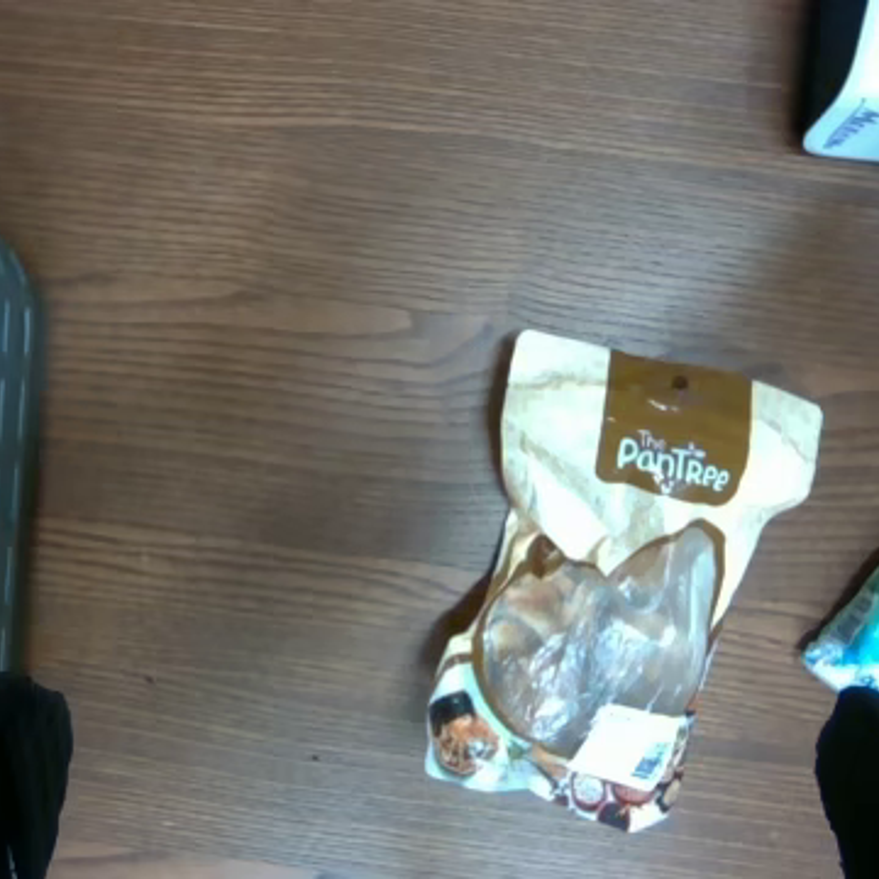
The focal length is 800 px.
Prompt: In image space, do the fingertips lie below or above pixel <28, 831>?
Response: above

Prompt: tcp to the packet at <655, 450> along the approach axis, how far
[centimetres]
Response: 24.5

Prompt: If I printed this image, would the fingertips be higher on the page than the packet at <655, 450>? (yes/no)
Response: no

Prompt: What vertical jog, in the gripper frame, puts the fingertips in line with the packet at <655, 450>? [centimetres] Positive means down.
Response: 8.7

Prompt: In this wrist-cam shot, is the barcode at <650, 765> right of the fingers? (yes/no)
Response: yes

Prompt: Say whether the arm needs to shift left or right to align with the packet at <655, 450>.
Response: right

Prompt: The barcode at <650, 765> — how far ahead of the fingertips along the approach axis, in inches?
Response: 7.8

